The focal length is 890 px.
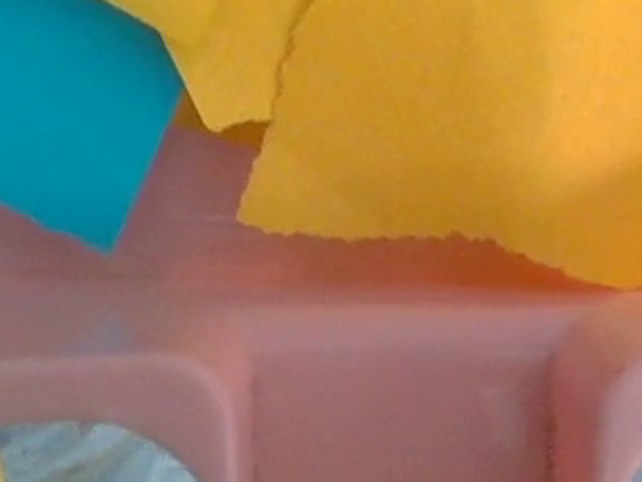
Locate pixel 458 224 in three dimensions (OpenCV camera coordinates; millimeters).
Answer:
(12, -1, 78)

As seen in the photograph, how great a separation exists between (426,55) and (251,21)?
0.053 feet

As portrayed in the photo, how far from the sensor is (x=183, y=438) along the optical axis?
5.7cm

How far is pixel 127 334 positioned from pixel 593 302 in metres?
0.036

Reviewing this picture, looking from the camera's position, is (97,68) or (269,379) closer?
(269,379)

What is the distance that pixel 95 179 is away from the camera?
8.5 centimetres

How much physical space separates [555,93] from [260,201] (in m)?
0.028

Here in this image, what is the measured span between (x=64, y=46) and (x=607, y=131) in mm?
50

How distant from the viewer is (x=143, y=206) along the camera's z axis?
0.291 ft

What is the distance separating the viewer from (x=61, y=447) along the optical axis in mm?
290

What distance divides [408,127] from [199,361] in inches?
1.24

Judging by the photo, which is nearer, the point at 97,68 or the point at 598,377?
the point at 598,377

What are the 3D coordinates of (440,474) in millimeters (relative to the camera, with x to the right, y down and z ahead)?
(8, 16, 61)

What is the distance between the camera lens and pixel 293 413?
61 millimetres

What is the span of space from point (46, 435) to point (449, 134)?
0.245 m

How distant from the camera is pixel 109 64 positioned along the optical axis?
0.083 meters

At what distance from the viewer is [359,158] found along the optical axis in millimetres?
79

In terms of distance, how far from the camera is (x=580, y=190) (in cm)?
7.7

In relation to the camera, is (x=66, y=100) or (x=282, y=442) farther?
(x=66, y=100)

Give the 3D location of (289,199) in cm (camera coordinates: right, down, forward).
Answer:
(-0.3, -0.4, 8.1)

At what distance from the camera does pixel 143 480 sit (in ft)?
0.973
